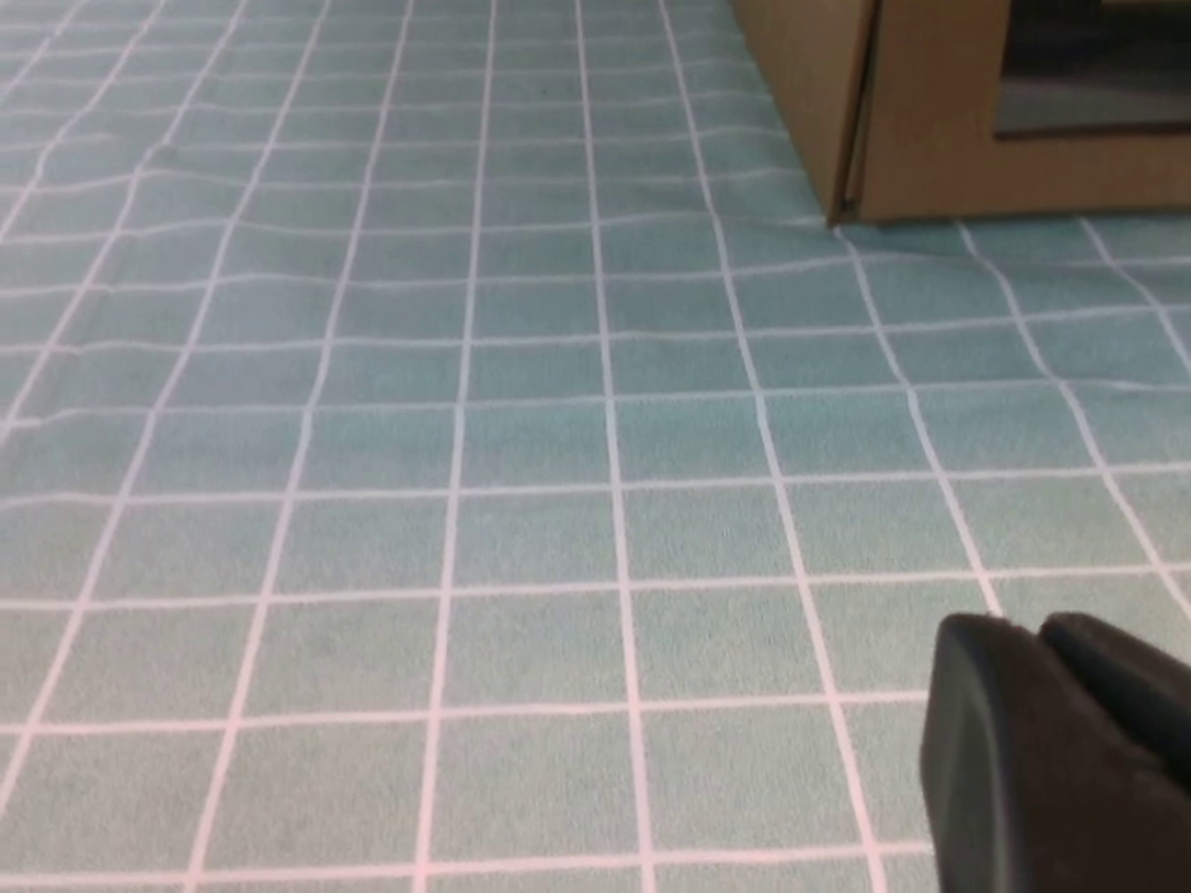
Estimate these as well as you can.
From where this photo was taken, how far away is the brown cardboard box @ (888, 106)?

39.8 centimeters

